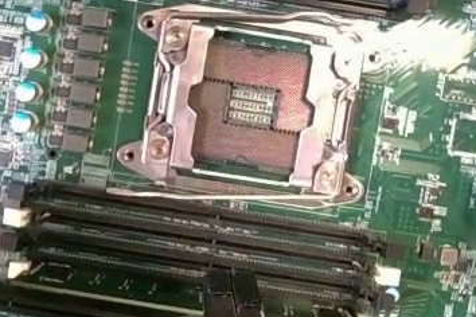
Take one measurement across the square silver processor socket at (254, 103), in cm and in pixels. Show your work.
Physical size ≈ 8.2 cm
Opposite edges: (151, 99), (353, 108)
Apparent size = √((353 - 151)² + (108 - 99)²) = 202 px
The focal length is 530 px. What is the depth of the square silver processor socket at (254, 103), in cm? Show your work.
Distance = focal length × physical size / apparent size = 530 × 8.2 / 202 = 21.5 cm
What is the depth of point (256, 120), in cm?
21.8
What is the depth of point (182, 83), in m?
0.211
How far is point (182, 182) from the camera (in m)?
0.219
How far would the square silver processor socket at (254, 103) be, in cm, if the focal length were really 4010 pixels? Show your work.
Distance = focal length × physical size / apparent size = 4010 × 8.2 / 202 = 162.8 cm
